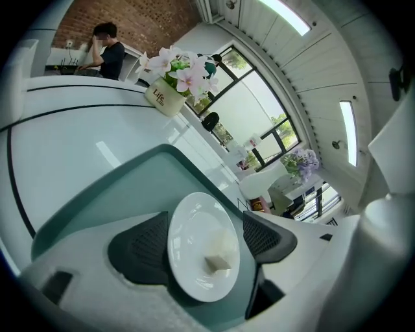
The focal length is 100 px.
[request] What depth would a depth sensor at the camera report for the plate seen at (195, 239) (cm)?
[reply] 9.9
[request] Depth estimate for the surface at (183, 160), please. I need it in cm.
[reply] 19.8
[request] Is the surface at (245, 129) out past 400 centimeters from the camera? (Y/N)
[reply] N.
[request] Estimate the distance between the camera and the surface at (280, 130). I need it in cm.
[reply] 253.3
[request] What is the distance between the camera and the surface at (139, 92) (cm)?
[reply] 22.8
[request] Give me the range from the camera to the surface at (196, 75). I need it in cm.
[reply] 19.4
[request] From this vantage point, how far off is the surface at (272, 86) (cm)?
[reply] 197.8
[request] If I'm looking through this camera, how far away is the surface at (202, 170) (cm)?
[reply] 26.0
